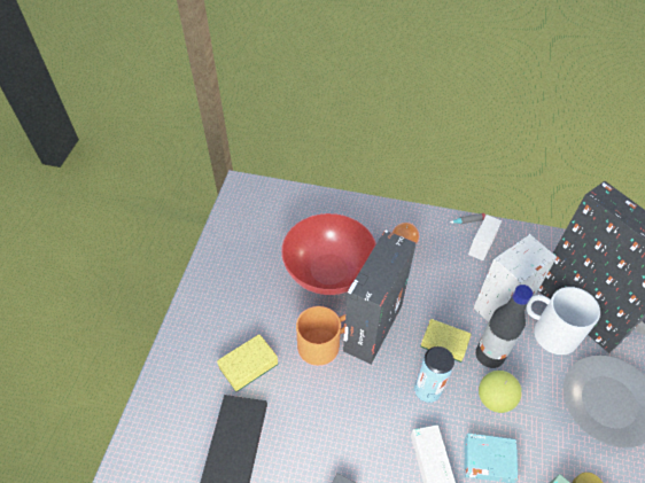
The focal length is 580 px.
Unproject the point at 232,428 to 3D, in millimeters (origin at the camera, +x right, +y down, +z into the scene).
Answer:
(-159, 333, 1022)

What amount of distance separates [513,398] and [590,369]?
205 millimetres

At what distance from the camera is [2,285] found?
2359mm

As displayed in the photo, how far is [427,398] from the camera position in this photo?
1056mm

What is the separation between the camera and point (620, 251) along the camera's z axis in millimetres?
993

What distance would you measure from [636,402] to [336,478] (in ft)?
1.95

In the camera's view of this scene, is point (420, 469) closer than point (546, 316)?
Yes

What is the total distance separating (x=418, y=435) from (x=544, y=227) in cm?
61.0

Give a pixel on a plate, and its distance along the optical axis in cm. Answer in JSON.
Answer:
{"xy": [612, 402], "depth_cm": 106.9}

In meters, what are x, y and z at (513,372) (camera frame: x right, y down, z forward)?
(0.375, 0.257, 1.111)

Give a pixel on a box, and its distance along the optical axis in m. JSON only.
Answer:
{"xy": [490, 458], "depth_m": 0.980}

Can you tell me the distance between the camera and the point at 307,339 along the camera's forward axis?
115.1 cm

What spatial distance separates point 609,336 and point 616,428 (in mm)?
176

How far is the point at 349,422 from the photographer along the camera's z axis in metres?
1.05

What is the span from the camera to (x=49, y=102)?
8.541 feet

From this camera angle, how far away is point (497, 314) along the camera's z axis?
1015 mm

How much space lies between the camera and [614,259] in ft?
3.32
